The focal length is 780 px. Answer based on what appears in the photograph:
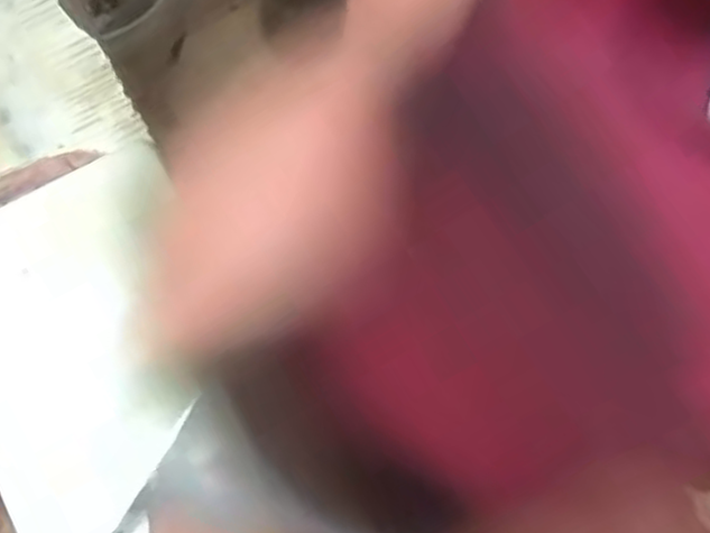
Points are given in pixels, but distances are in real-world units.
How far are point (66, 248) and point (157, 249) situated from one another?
0.217ft

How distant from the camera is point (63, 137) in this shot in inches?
22.01

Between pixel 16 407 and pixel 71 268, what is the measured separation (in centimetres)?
10.4

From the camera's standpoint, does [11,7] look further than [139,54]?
No

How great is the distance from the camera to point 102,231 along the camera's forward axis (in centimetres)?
55.2

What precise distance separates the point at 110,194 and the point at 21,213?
0.066 metres

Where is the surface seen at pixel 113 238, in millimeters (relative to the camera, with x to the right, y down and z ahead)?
(-177, -20, 554)

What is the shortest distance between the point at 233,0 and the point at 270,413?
112.1 cm

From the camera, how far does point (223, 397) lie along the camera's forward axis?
0.469 m

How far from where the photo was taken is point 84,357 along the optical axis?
0.536 meters

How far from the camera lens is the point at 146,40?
1.075m

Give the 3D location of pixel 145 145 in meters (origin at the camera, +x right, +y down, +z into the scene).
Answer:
(-0.158, -0.091, 0.567)

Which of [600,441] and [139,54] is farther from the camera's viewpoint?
[139,54]

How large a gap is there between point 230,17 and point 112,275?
3.282 feet

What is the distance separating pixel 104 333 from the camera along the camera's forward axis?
0.544m

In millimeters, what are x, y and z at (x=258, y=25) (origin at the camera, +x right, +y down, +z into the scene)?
(-183, -456, 1441)

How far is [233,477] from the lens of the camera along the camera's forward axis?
0.448 m

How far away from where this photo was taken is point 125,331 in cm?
54.8

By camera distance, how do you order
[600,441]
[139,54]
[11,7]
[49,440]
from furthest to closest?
[139,54] → [11,7] → [49,440] → [600,441]

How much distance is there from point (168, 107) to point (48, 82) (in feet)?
2.909

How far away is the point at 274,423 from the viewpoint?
1.514 feet

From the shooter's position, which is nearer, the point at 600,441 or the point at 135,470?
the point at 600,441

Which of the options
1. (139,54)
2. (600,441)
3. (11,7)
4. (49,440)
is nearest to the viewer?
(600,441)
